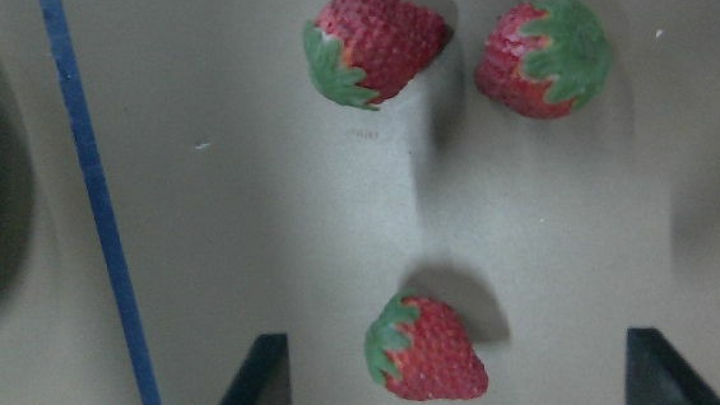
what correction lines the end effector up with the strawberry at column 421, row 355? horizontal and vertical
9 millimetres left, then 8 millimetres down.
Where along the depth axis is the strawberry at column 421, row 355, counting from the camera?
173 millimetres.
